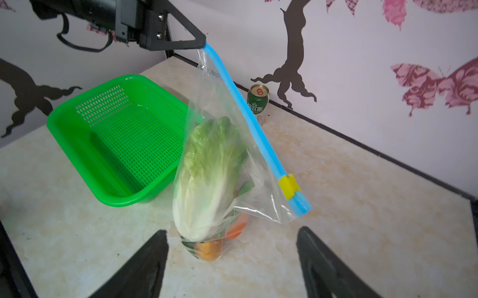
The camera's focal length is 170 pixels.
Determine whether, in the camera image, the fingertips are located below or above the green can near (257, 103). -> Below
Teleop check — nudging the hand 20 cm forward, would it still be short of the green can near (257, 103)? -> Yes
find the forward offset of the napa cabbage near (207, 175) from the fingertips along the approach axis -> 10.8 cm
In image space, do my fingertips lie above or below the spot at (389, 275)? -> Above
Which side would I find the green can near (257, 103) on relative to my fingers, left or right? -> Right
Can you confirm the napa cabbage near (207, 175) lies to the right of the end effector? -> No
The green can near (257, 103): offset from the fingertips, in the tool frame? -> Right 7.7 cm; down 3.6 cm; forward 40.5 cm
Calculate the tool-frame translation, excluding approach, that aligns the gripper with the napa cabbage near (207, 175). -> Left 2.8 cm; down 4.2 cm
